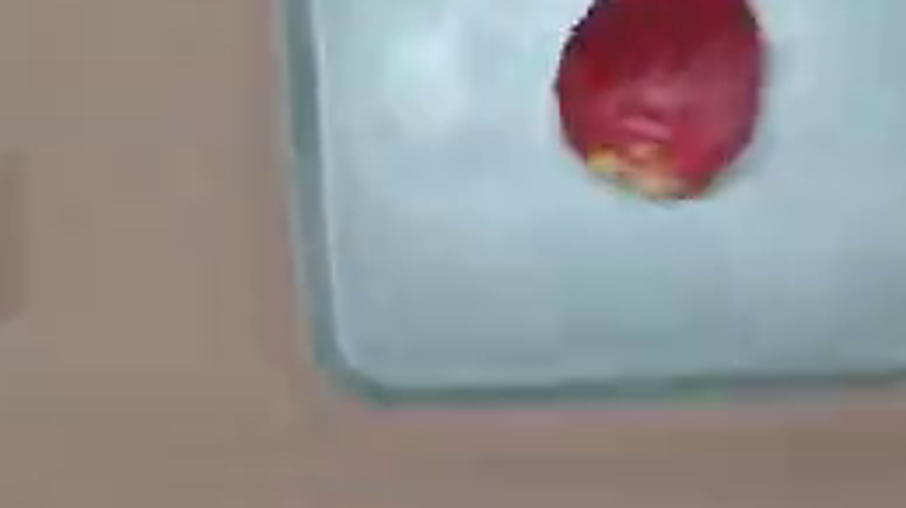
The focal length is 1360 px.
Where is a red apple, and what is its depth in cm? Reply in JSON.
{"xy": [659, 85], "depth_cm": 49.9}
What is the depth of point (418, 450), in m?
0.581
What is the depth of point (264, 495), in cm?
58.7
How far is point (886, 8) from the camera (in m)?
0.548
